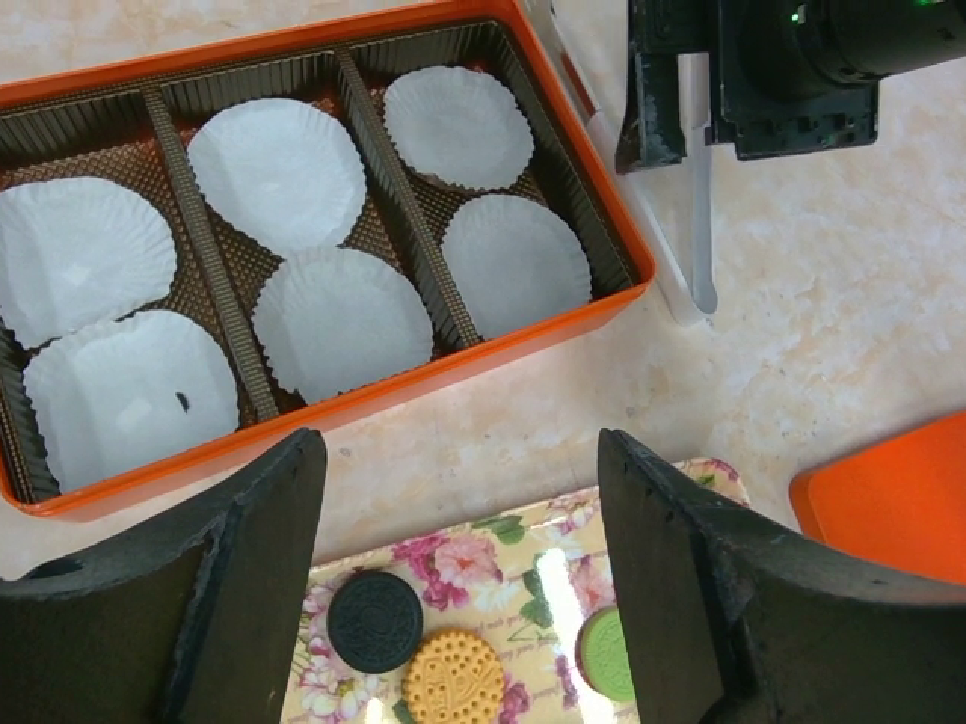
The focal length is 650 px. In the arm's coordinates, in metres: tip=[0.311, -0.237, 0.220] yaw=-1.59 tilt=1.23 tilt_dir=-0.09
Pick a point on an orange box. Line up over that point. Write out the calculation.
Orange box: pixel (18, 481)
Where the gripper would land: (378, 531)
Offset right in the picture ≈ -0.154 m
Offset up in the picture ≈ 0.010 m
Picture right, in the arm's axes = (cos(yaw), sin(yaw)) = (cos(-1.59), sin(-1.59)) = (-0.019, -1.000)
Picture up, in the arm's axes = (-sin(yaw), cos(yaw)) = (1.000, -0.019)
Move = offset right × picture right + offset up × picture up = -0.154 × (-0.019, -1.000) + 0.010 × (1.000, -0.019) = (0.013, 0.154) m
New position = tip + move = (0.311, -0.237) + (0.013, 0.154) = (0.324, -0.083) m
Length of the move = √(0.013² + 0.154²) = 0.155 m
Lined up to begin with (within 0.02 m)? 0.155 ≥ 0.02, so no
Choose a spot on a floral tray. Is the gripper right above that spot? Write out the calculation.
Floral tray: pixel (507, 573)
Where the gripper would land: (378, 531)
Offset right in the picture ≈ 0.068 m
Offset up in the picture ≈ -0.021 m
Picture right, in the arm's axes = (cos(yaw), sin(yaw)) = (cos(-1.59), sin(-1.59)) = (-0.019, -1.000)
Picture up, in the arm's axes = (-sin(yaw), cos(yaw)) = (1.000, -0.019)
Move = offset right × picture right + offset up × picture up = 0.068 × (-0.019, -1.000) + (-0.021) × (1.000, -0.019) = (-0.022, -0.068) m
New position = tip + move = (0.311, -0.237) + (-0.022, -0.068) = (0.289, -0.305) m
Length of the move = √((-0.022)² + (-0.068)²) = 0.071 m
Lined up (within 0.02 m)? 0.071 ≥ 0.02, so no
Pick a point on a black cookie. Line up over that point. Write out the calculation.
Black cookie: pixel (375, 610)
Where the gripper would land: (378, 531)
Offset right in the picture ≈ -0.001 m
Offset up in the picture ≈ -0.039 m
Picture right, in the arm's axes = (cos(yaw), sin(yaw)) = (cos(-1.59), sin(-1.59)) = (-0.019, -1.000)
Picture up, in the arm's axes = (-sin(yaw), cos(yaw)) = (1.000, -0.019)
Move = offset right × picture right + offset up × picture up = -0.001 × (-0.019, -1.000) + (-0.039) × (1.000, -0.019) = (-0.039, 0.002) m
New position = tip + move = (0.311, -0.237) + (-0.039, 0.002) = (0.272, -0.235) m
Length of the move = √((-0.039)² + 0.002²) = 0.039 m
Lined up to begin with (within 0.02 m)? 0.039 ≥ 0.02, so no
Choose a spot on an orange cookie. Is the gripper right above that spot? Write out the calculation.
Orange cookie: pixel (455, 667)
Where the gripper would land: (378, 531)
Offset right in the picture ≈ 0.038 m
Offset up in the picture ≈ -0.064 m
Picture right, in the arm's axes = (cos(yaw), sin(yaw)) = (cos(-1.59), sin(-1.59)) = (-0.019, -1.000)
Picture up, in the arm's axes = (-sin(yaw), cos(yaw)) = (1.000, -0.019)
Move = offset right × picture right + offset up × picture up = 0.038 × (-0.019, -1.000) + (-0.064) × (1.000, -0.019) = (-0.065, -0.037) m
New position = tip + move = (0.311, -0.237) + (-0.065, -0.037) = (0.246, -0.274) m
Length of the move = √((-0.065)² + (-0.037)²) = 0.075 m
Lined up (within 0.02 m)? 0.075 ≥ 0.02, so no
